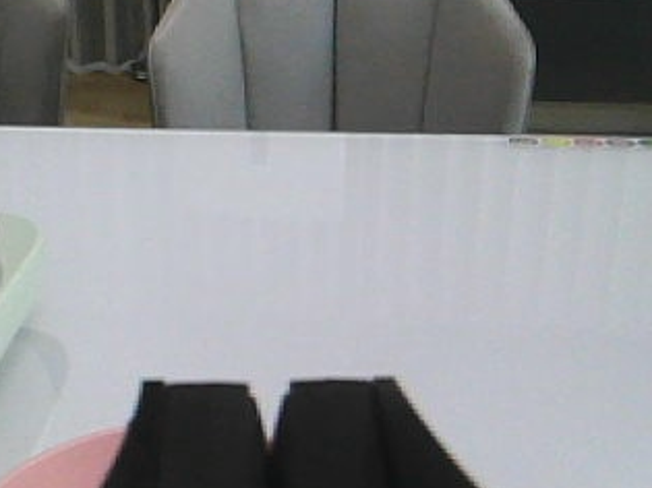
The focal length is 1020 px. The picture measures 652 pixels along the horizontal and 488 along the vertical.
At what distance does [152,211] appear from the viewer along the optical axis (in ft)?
2.433

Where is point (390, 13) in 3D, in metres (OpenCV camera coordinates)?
(0.084, -0.302, 1.328)

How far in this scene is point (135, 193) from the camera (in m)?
0.776

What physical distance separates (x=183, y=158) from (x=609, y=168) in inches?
14.07

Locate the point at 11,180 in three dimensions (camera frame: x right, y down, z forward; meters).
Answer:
(-0.249, -0.050, 0.791)

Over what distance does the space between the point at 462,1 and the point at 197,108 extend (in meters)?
0.360

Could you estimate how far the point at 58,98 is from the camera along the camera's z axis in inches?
59.32

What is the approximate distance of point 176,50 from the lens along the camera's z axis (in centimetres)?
124.5

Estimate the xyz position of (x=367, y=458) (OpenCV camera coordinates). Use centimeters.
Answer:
(0.4, 2.0, 9.9)

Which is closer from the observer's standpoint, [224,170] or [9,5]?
[224,170]

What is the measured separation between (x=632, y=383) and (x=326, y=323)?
166mm

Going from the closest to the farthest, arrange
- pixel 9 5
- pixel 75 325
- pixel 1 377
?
pixel 1 377, pixel 75 325, pixel 9 5

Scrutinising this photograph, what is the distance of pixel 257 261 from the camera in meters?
0.670

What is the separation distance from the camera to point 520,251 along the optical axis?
27.69 inches

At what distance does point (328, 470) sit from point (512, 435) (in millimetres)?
418

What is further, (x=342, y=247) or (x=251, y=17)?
(x=251, y=17)

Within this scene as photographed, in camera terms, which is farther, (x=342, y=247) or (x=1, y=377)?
(x=342, y=247)

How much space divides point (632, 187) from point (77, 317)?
0.463 m

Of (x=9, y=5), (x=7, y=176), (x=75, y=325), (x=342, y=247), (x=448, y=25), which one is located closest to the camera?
(x=75, y=325)

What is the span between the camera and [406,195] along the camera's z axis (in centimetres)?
79.2

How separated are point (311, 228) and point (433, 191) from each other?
0.414ft

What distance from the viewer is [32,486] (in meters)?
0.348

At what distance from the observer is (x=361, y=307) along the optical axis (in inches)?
24.27
